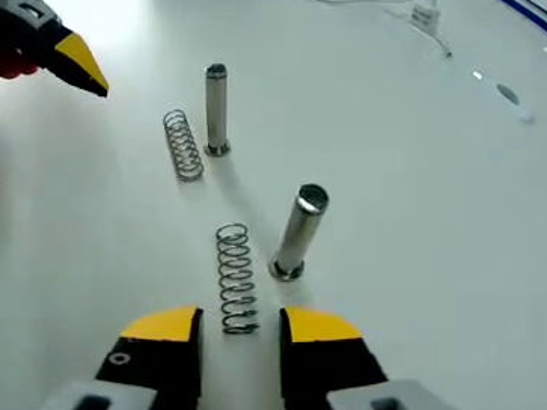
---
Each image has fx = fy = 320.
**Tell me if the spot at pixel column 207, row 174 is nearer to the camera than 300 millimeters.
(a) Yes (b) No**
(a)

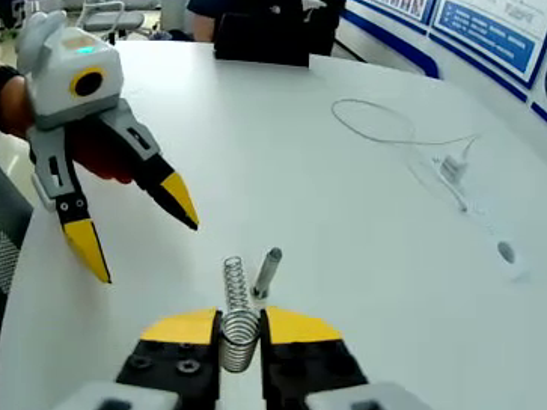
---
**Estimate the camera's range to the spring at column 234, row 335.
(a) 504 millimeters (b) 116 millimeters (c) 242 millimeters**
(b)

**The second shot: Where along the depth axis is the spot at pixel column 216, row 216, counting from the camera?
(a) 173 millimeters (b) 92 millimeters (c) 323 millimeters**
(c)

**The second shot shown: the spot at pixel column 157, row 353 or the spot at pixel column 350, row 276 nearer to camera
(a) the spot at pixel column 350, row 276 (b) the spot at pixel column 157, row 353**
(b)

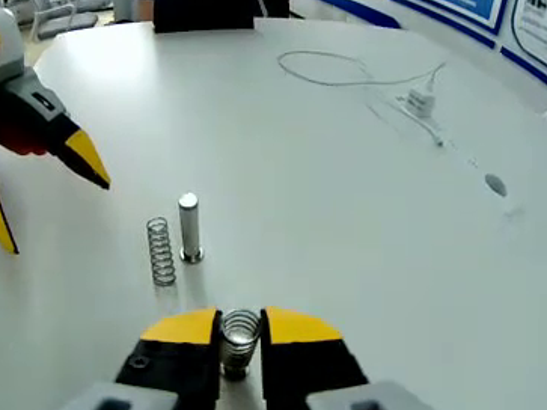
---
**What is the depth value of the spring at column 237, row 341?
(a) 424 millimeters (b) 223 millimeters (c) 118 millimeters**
(c)

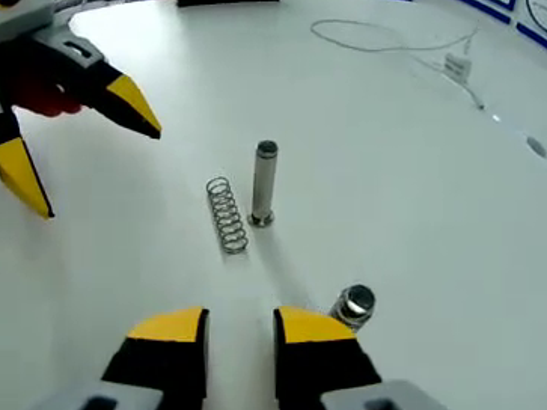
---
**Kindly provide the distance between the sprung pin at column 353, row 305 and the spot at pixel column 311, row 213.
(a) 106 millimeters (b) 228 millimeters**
(a)

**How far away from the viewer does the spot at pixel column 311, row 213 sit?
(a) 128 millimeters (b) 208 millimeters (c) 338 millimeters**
(b)

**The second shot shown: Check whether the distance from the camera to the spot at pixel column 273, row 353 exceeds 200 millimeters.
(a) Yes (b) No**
(b)

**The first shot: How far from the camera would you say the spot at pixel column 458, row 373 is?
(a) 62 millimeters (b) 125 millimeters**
(b)

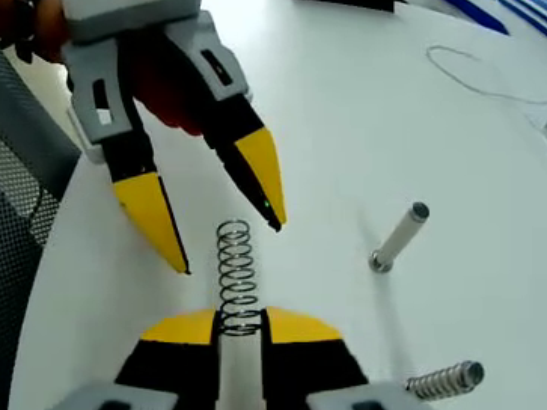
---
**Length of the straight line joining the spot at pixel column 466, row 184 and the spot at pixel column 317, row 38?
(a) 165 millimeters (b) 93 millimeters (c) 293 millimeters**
(c)

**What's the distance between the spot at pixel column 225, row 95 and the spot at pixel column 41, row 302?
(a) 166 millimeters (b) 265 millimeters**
(a)

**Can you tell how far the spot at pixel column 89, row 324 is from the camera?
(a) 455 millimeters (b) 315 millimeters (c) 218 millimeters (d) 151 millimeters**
(d)

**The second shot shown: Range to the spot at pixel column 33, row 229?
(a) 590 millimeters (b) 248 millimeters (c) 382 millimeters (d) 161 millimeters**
(b)

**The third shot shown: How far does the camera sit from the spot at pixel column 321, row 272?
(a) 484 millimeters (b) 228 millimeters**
(b)

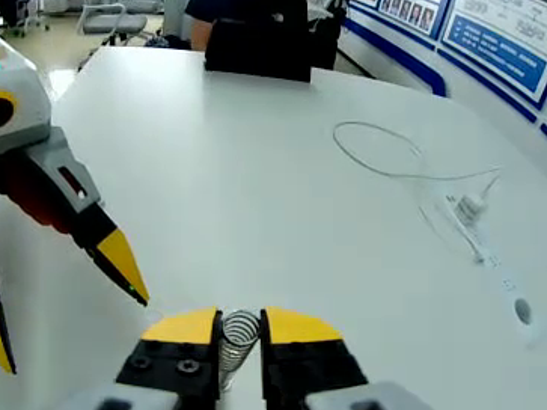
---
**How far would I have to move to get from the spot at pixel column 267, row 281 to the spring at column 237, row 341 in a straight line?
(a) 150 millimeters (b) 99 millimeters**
(a)

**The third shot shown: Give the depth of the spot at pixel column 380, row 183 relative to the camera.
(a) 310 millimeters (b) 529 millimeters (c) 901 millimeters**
(a)

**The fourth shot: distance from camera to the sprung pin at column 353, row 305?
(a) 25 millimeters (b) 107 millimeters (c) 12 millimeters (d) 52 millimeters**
(b)

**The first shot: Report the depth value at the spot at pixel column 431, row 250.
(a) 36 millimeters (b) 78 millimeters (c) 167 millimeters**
(c)

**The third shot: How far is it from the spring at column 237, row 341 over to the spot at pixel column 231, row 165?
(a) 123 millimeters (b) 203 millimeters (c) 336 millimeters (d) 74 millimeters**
(b)

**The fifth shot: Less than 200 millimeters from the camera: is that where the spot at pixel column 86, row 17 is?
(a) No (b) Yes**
(b)

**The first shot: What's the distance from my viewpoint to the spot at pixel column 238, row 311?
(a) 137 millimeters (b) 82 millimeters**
(a)

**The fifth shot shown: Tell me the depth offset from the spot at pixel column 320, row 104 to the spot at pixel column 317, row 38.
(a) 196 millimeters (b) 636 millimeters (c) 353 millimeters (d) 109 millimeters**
(d)

